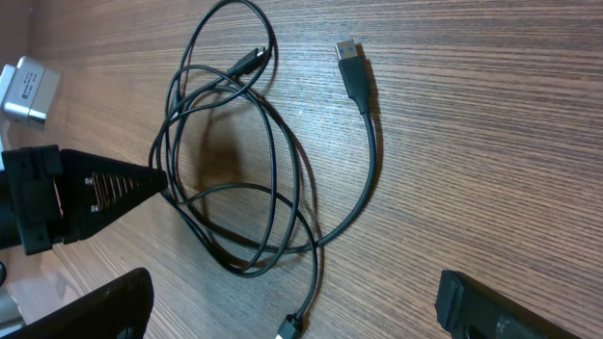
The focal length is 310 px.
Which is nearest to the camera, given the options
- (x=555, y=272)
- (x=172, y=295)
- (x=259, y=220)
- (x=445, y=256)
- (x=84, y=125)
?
(x=555, y=272)

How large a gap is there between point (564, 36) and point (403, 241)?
12.5 centimetres

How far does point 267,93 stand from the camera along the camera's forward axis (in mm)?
245

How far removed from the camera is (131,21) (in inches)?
14.81

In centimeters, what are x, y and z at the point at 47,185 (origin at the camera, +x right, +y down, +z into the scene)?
(-16.0, 1.0, 19.5)

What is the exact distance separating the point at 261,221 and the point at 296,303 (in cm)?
6.6

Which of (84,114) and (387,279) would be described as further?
(84,114)

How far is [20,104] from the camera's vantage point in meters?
0.207

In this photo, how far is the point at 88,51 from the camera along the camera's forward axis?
45.3 centimetres

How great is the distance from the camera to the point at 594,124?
135 mm

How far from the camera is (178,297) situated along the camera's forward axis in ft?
1.016

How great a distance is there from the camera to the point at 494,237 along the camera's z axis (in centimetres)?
15.6

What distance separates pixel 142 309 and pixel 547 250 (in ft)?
0.552

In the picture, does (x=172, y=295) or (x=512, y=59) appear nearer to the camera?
(x=512, y=59)

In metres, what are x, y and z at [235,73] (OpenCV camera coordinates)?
(-0.055, -0.080, 0.260)

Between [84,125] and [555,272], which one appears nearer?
[555,272]

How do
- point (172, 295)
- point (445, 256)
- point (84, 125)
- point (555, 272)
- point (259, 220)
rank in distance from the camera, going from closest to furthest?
point (555, 272)
point (445, 256)
point (259, 220)
point (172, 295)
point (84, 125)

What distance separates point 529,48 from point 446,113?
4.6 centimetres

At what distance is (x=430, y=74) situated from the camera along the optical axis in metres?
0.174

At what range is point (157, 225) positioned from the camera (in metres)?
0.334

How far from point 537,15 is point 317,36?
12.5cm

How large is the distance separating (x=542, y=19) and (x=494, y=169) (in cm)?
7.3

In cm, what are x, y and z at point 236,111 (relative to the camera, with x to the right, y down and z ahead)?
(-5.5, -4.9, 26.5)
